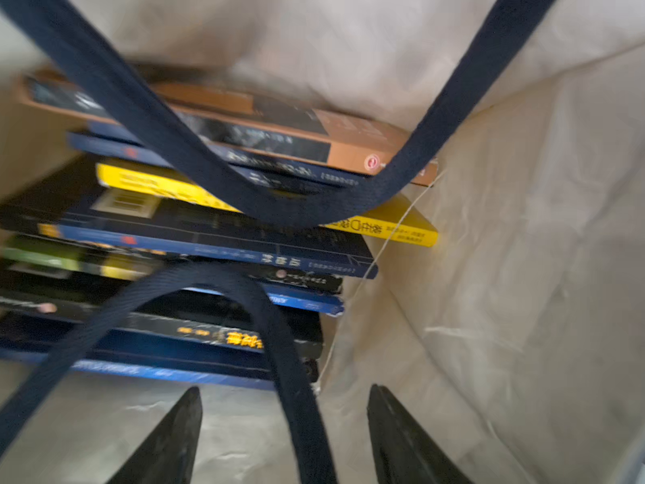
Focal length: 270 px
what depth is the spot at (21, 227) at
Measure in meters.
Roughly 0.121 m.
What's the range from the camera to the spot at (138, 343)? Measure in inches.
About 6.3 in.
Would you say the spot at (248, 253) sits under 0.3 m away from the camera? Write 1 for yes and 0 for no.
1
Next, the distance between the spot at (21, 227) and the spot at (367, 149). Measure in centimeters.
About 18.0 cm apart.
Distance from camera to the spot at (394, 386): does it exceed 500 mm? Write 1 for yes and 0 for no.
0
